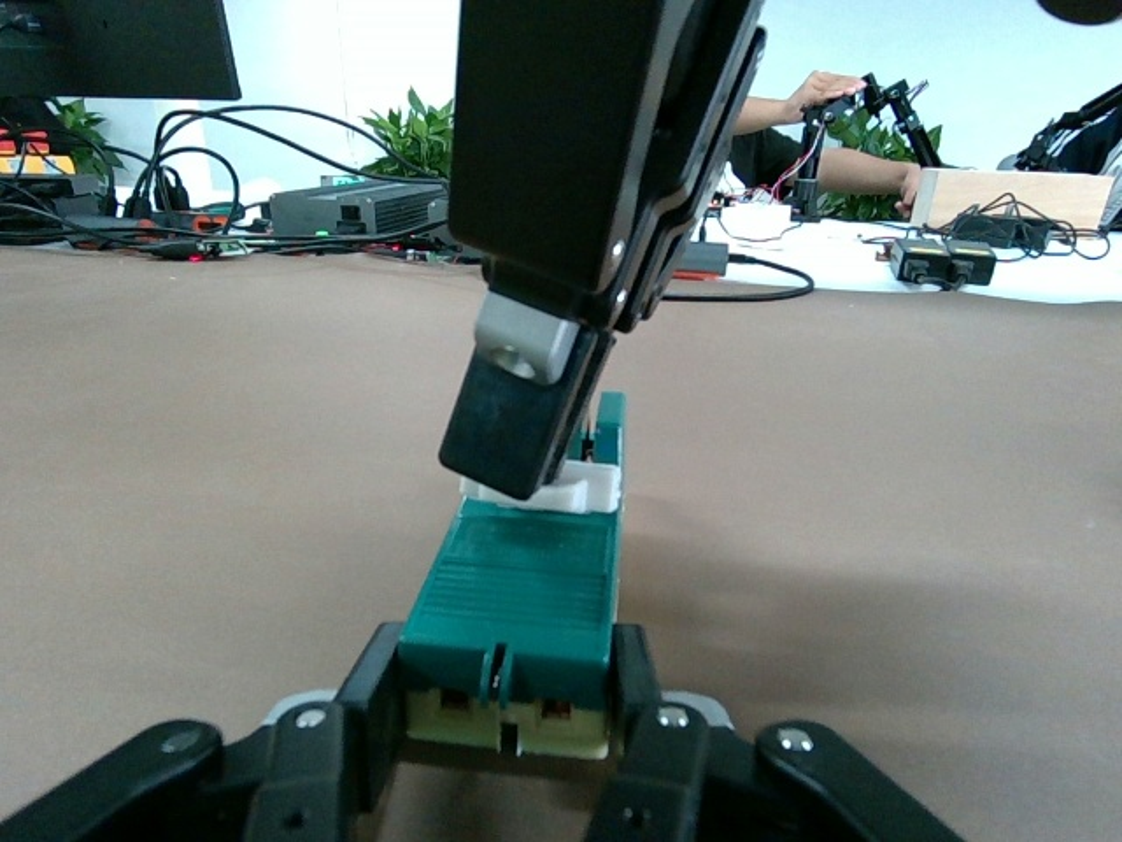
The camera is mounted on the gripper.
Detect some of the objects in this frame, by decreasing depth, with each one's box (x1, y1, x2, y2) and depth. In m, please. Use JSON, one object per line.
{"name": "black power adapter", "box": [947, 214, 1057, 253], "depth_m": 0.938}
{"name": "black monitor", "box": [0, 0, 240, 100], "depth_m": 0.764}
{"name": "gray metal box", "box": [270, 181, 445, 237], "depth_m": 0.703}

